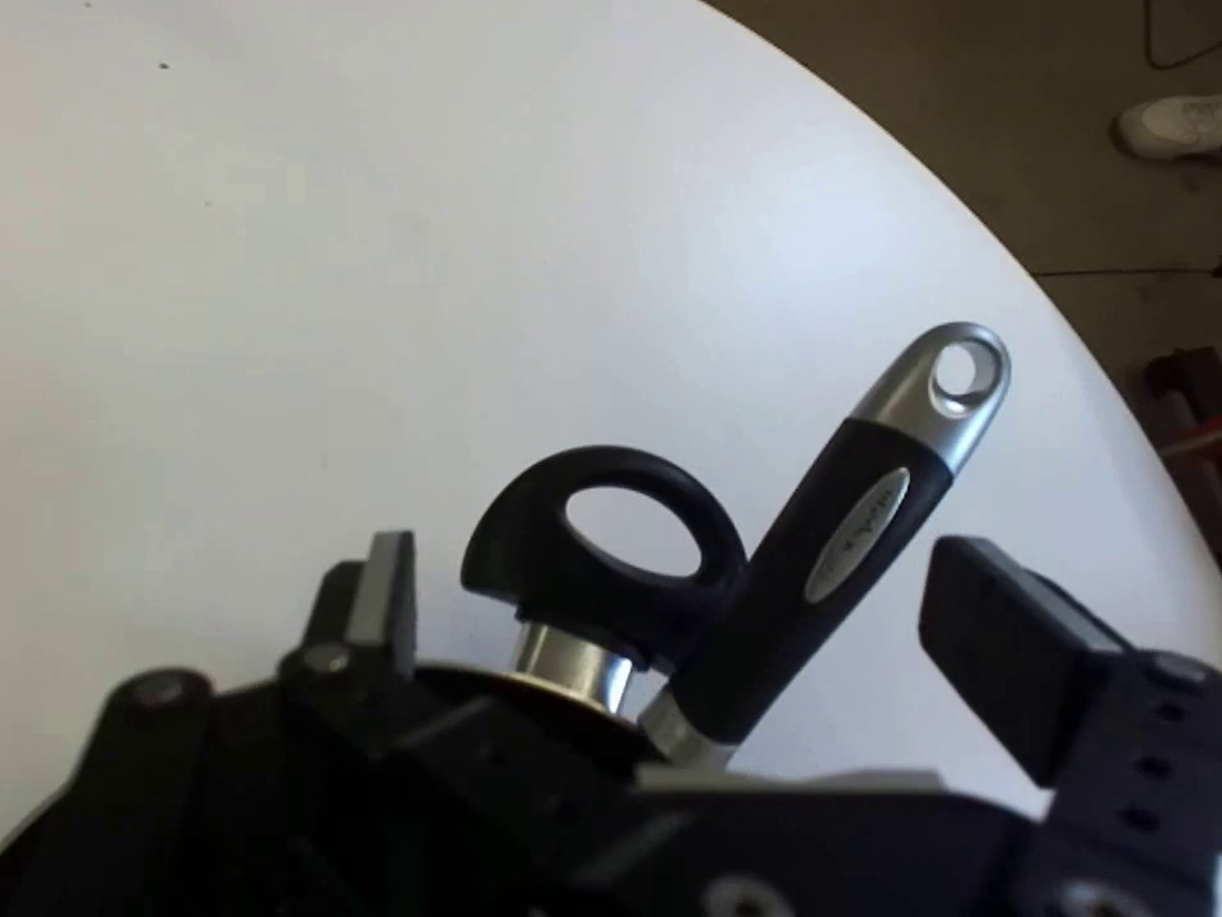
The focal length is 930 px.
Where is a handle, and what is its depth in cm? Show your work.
Position in the image: (872, 488)
Endpoints: (783, 510), (876, 578)
Apparent size = √((876 − 783)² + (578 − 510)²) = 115 px
Real size ≈ 2.7 cm
Depth = focal length × real size / apparent size = 930 × 2.7 / 115 = 21.8 cm
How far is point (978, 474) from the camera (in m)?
0.435
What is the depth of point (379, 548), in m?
0.149
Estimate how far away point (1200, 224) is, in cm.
165.9
